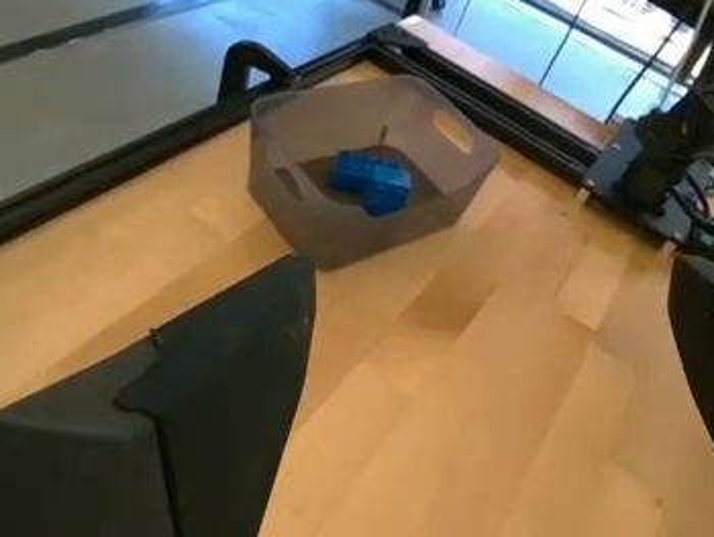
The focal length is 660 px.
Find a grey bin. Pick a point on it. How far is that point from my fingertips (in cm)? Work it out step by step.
Where the fingertips would meet: at (492, 291), depth ≈ 11.0 cm
Grey bin: at (386, 117), depth ≈ 70.1 cm
Forward = object depth - fingertip depth = 70.1 - 11.0 = 59.1 cm
Right of the fingertips ≈ -5.7 cm
Down from the fingertips ≈ -8.1 cm
Straight-line distance = sqrt(forward^2 + right^2 + down^2) = sqrt(59.1^2 + (-5.7)^2 + (-8.1)^2) = 59.9 cm
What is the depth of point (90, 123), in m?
2.03
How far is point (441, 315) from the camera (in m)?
0.56
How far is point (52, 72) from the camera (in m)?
2.15
